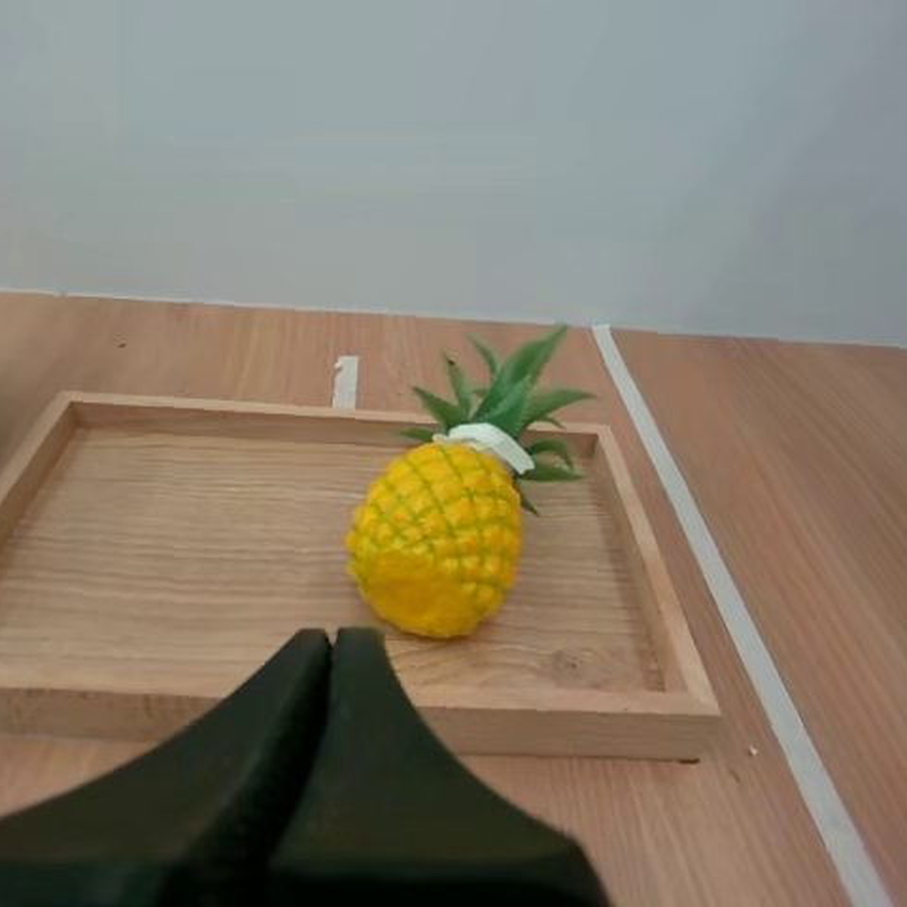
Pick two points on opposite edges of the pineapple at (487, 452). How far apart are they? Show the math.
True size ≈ 12.1 cm
Edges: (404, 627), (542, 339)
Apparent size = √((542 - 404)² + (627 - 339)²) = 319 px
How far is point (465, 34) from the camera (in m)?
0.384
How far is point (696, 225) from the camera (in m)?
0.448
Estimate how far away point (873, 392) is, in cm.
44.6
